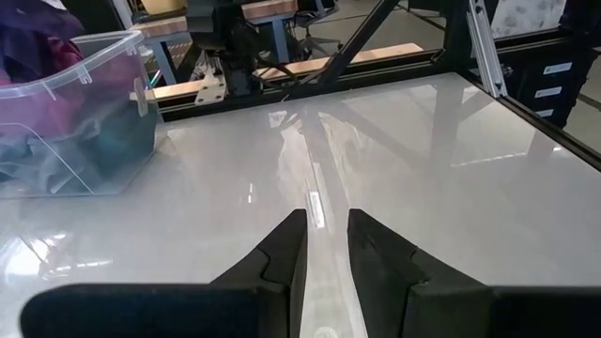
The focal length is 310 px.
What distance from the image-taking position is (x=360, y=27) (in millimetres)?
476

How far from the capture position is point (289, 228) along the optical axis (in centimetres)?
8.8

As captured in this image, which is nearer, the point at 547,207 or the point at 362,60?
the point at 547,207

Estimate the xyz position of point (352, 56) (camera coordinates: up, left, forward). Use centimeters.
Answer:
(18.9, -8.2, 49.8)

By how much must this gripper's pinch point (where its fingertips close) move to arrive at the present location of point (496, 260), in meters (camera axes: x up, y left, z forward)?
(-0.050, -0.141, 0.125)

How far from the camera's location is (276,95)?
50.5cm

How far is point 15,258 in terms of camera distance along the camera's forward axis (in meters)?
0.31

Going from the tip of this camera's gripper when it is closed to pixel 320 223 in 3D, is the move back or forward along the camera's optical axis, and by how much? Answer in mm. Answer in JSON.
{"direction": "forward", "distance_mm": 181}

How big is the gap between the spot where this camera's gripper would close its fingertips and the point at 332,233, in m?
0.17

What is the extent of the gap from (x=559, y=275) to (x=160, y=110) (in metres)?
0.55

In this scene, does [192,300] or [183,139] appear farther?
[183,139]

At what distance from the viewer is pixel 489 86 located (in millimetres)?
442

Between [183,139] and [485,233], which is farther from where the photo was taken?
[183,139]

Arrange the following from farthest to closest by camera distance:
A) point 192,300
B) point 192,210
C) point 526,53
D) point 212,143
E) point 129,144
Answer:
1. point 526,53
2. point 212,143
3. point 129,144
4. point 192,210
5. point 192,300

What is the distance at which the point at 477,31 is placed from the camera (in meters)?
0.45

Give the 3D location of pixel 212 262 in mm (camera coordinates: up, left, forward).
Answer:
(-81, 81, 272)

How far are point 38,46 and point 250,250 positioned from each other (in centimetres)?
33.0

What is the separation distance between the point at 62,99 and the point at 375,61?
1.518 ft

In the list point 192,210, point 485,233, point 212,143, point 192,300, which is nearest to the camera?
point 192,300

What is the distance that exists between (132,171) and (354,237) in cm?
38.9

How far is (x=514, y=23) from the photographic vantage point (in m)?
2.18

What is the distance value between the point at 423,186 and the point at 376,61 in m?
0.32

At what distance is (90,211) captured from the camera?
35.4 centimetres

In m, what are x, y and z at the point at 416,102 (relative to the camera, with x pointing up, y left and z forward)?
(0.102, -0.167, 0.446)

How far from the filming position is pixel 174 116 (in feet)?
1.67

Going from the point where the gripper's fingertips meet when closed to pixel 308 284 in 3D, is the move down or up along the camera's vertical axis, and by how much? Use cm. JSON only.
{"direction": "down", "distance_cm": 7.1}

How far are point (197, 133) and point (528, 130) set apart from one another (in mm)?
440
